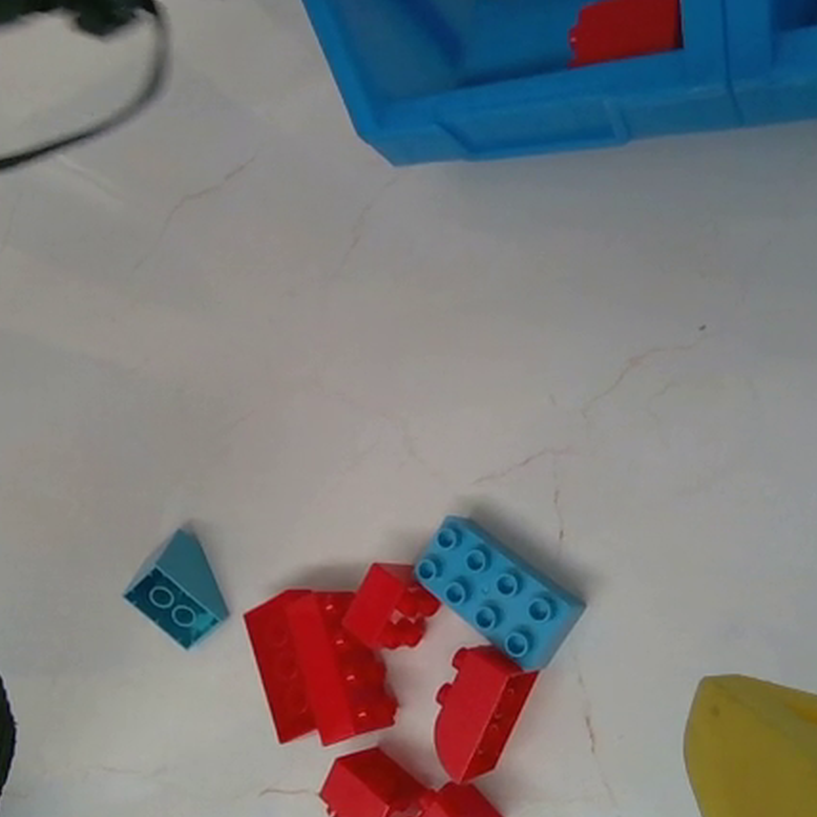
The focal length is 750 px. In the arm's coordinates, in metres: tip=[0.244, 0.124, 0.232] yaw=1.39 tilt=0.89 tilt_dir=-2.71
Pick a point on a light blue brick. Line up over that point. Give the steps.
Light blue brick: at (499, 590)
Where the gripper would land: (698, 645)
Error right in the picture ~ -0.066 m
Error up in the picture ~ 0.020 m
Picture right, in the arm's axes = (cos(yaw), sin(yaw)) = (cos(1.39), sin(1.39)) = (0.180, 0.984)
Picture up, in the arm's axes = (-sin(yaw), cos(yaw)) = (-0.984, 0.180)
Move = error right * picture right + error up * picture up = -0.066 * (0.180, 0.984) + 0.020 * (-0.984, 0.180) = (-0.032, -0.061) m
Goal = tip + move = (0.244, 0.124) + (-0.032, -0.061) = (0.212, 0.063) m
Distance to move = sqrt((-0.032)**2 + (-0.061)**2) = 0.069 m
Lined up before the move (within 0.02 m)? 0.069 >= 0.02, so no
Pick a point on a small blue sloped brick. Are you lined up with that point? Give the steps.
Small blue sloped brick: at (176, 590)
Where the gripper would land: (698, 645)
Error right in the picture ~ -0.253 m
Error up in the picture ~ 0.022 m
Picture right, in the arm's axes = (cos(yaw), sin(yaw)) = (cos(1.39), sin(1.39)) = (0.180, 0.984)
Picture up, in the arm's axes = (-sin(yaw), cos(yaw)) = (-0.984, 0.180)
Move = error right * picture right + error up * picture up = -0.253 * (0.180, 0.984) + 0.022 * (-0.984, 0.180) = (-0.067, -0.245) m
Goal = tip + move = (0.244, 0.124) + (-0.067, -0.245) = (0.177, -0.121) m
Distance to move = sqrt((-0.067)**2 + (-0.245)**2) = 0.254 m
Lined up (within 0.02 m)? 0.254 >= 0.02, so no
